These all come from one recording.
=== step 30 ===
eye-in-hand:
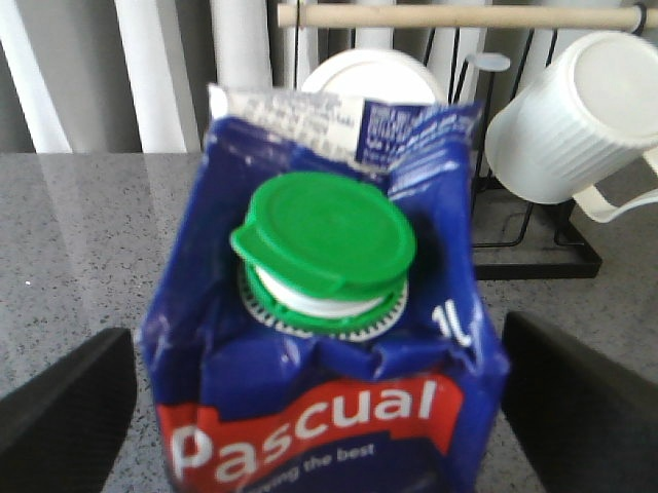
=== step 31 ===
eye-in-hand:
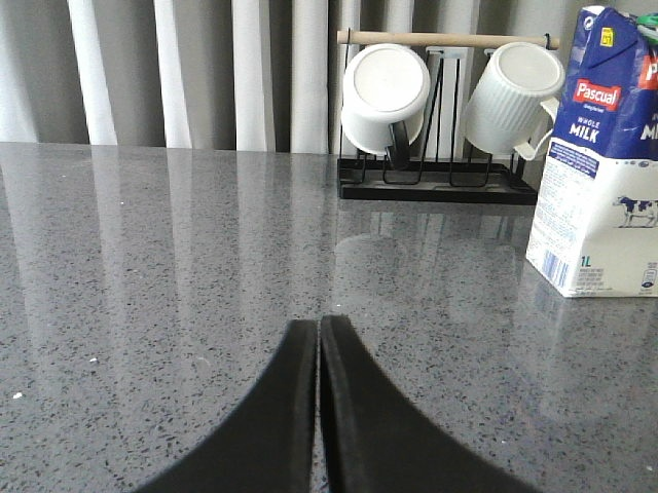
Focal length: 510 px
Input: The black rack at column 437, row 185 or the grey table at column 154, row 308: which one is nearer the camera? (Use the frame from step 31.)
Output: the grey table
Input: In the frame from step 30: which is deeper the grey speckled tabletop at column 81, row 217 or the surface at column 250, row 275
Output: the grey speckled tabletop at column 81, row 217
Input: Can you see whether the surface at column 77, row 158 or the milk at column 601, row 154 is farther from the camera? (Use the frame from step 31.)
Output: the surface at column 77, row 158
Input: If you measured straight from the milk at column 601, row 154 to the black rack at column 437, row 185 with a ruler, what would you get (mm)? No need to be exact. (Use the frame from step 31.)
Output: 278 millimeters
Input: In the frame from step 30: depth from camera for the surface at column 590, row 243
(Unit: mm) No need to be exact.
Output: 407 millimeters
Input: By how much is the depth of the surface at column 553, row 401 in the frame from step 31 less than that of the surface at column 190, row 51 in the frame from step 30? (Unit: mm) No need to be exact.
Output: 206 millimeters
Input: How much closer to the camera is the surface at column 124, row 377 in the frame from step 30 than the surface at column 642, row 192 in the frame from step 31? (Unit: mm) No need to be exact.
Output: 238 millimeters
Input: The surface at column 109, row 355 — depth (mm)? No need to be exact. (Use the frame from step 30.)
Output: 95 millimeters
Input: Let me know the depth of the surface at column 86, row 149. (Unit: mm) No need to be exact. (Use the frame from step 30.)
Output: 517 millimeters
